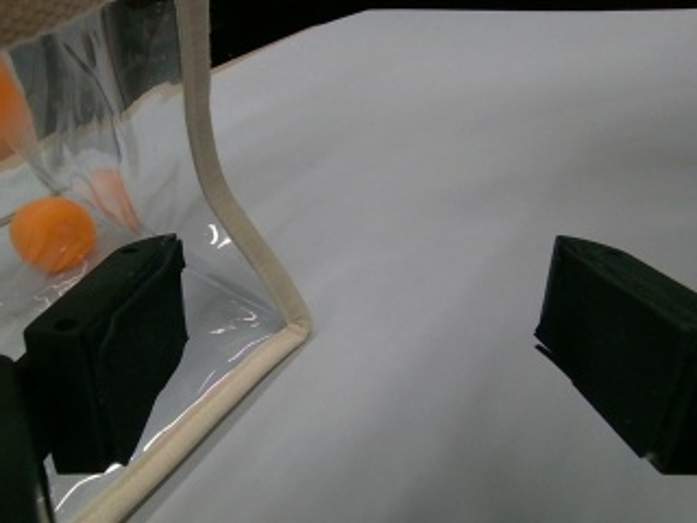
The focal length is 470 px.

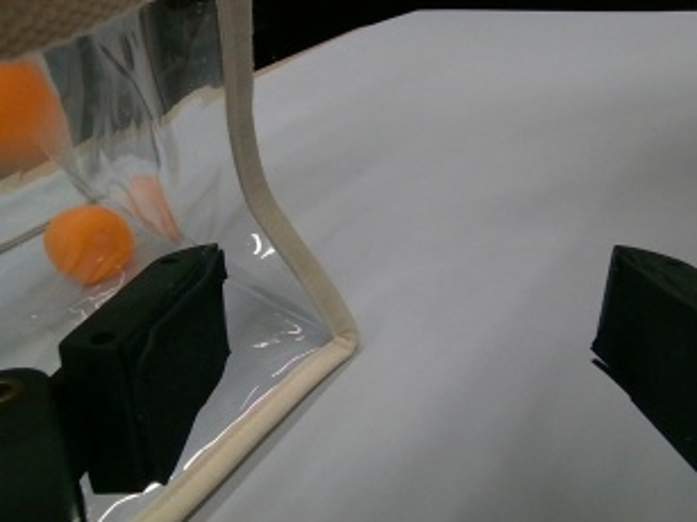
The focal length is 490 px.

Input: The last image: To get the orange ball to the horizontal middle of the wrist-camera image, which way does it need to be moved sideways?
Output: right
